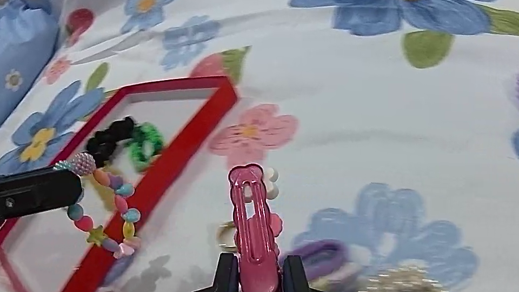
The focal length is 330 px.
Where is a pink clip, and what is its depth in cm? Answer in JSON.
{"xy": [254, 237], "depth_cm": 12.7}
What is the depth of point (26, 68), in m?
0.619
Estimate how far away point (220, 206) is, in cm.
25.1
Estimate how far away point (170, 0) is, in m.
0.507
